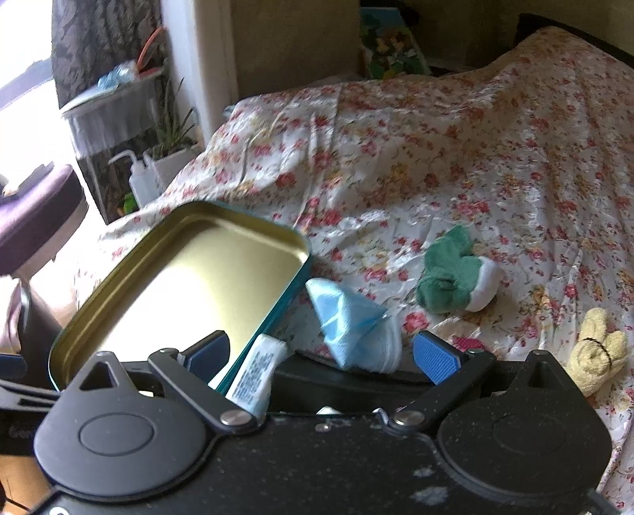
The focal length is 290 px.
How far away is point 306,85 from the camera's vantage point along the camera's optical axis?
1.820 ft

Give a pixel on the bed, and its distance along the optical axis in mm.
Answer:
(455, 158), 415 mm

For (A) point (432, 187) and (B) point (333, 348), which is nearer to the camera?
(B) point (333, 348)

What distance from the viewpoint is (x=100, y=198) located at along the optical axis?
0.66 metres

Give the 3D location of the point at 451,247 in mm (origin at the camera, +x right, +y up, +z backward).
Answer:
(117, 12, -255)

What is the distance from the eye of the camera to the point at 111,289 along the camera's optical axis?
11.24 inches

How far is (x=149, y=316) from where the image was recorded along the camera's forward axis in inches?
11.03

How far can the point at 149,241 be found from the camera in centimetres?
32.3

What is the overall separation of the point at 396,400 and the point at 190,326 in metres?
0.21

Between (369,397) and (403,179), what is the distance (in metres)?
0.29

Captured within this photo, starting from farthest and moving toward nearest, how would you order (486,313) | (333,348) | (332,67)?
(332,67) → (486,313) → (333,348)

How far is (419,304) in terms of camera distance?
0.883 feet

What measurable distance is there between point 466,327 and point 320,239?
18.7cm

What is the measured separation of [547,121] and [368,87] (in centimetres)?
41.7

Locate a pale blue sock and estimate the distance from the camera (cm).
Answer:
[353,325], 21.1 cm

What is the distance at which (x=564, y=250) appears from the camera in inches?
11.96

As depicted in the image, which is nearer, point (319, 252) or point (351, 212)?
point (319, 252)

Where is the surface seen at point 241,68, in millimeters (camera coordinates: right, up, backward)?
(-156, 360, -452)

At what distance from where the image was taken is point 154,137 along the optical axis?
0.72 m
